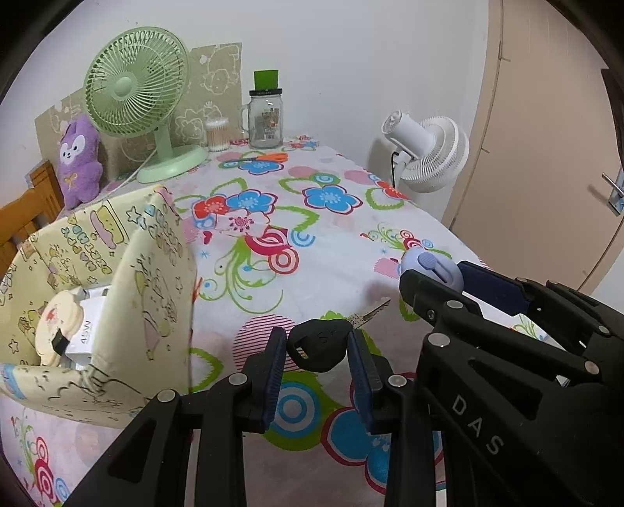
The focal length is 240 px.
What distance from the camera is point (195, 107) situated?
1.429ft

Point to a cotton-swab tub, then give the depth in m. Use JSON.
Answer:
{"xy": [217, 134], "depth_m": 0.454}

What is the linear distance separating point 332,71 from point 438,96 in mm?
485

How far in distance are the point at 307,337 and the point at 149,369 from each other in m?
0.084

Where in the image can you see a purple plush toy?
(78,160)

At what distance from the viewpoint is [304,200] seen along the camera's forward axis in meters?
0.314

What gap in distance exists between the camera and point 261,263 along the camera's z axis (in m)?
0.229

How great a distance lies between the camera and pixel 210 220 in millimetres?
274

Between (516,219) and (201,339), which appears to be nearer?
(201,339)

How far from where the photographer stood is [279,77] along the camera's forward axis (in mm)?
472

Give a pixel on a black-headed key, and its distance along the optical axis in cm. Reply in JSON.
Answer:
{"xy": [318, 344], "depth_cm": 11.7}

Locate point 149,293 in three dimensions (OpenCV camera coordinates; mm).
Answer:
(-89, 11, 107)

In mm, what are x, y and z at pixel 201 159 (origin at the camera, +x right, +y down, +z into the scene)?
(-239, -239, 425)

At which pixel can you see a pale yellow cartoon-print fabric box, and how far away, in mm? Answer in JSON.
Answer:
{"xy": [129, 280], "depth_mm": 89}

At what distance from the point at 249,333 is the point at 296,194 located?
21.8cm

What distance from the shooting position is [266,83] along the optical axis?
373mm

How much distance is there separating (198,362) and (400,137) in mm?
720

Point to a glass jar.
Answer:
(265, 119)

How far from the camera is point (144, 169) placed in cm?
37.9

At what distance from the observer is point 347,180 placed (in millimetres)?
369

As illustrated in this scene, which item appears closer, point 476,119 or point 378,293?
point 378,293

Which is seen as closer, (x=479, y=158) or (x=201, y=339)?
(x=201, y=339)

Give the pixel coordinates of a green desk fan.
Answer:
(134,97)
